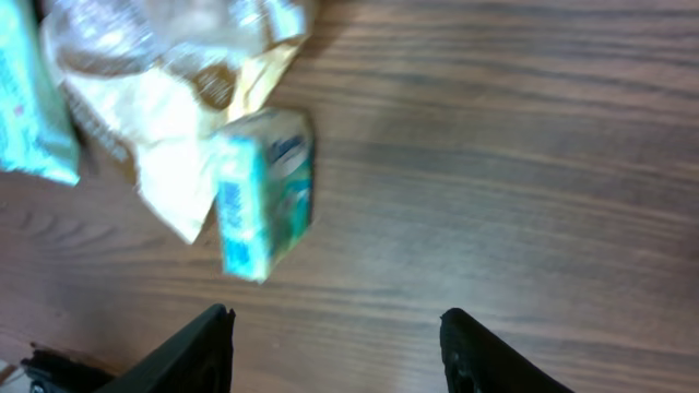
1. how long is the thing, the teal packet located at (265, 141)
Approximately 8.3 cm.
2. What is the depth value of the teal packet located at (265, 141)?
I'd say 14.7 cm.
